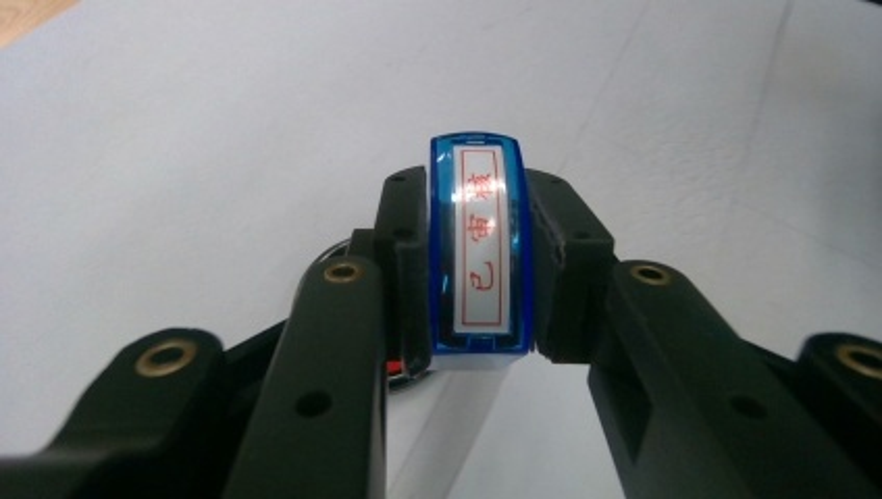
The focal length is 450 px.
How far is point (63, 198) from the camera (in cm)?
20.9
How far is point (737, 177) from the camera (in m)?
0.26
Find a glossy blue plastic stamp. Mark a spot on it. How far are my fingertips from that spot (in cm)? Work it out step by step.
Where the fingertips would meet: at (460, 230), depth ~ 10.8 cm
Glossy blue plastic stamp: at (479, 211), depth ~ 10.1 cm
Ahead = object depth - fingertip depth = 10.1 - 10.8 = -0.7 cm
Right of the fingertips ~ 0.4 cm
Down from the fingertips ~ -0.4 cm
Total distance = sqrt(ahead**2 + right**2 + down**2) = sqrt((-0.7)**2 + 0.4**2 + (-0.4)**2) = 0.9 cm
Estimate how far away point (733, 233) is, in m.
0.24
